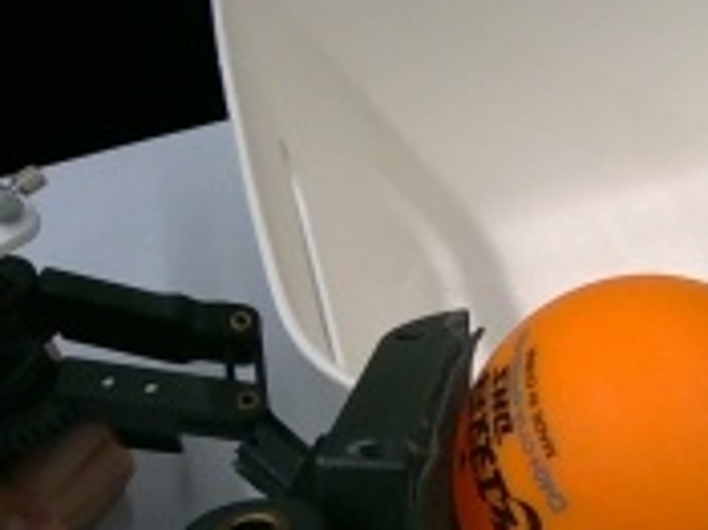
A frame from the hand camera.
(1) Distance of pixel column 6, row 196 from the lens? Use a full sentence.
Solution: Pixel column 6, row 196 lies at roughly 0.183 m from the camera.
(2) What distance separates pixel column 208, row 167 from the camera? Use a full sentence.
Solution: In this image, the depth of pixel column 208, row 167 is roughly 0.413 m.
(3) Am I right that pixel column 329, row 175 is closer to the camera than pixel column 564, row 220, or not? Write 1 for yes and 0 for no.
Solution: 1
(4) Q: distance between pixel column 269, row 131 and pixel column 697, row 99? Use a full sentence.
Solution: The actual distance between pixel column 269, row 131 and pixel column 697, row 99 is close to 0.183 m.
(5) Depth-wise, pixel column 269, row 131 or pixel column 697, row 99: which comes first? Use a full sentence.
Solution: Of pixel column 269, row 131 and pixel column 697, row 99, the shallower in depth is pixel column 269, row 131.
(6) If you measured straight from pixel column 180, row 317 to pixel column 329, row 175 with a ruler, what would you get? Use a full sentence.
Solution: The vector from pixel column 180, row 317 to pixel column 329, row 175 has a length of 0.070 m.
(7) Can you tell how far pixel column 180, row 317 is from the camera? Use a full sentence.
Solution: The distance from the camera to pixel column 180, row 317 is 0.238 m.
